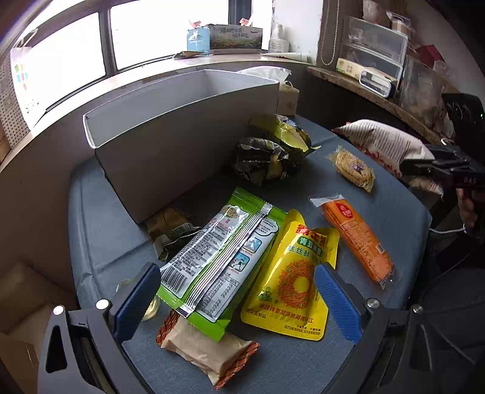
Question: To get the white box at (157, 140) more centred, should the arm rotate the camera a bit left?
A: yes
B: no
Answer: A

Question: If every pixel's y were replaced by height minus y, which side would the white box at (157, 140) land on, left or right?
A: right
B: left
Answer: B

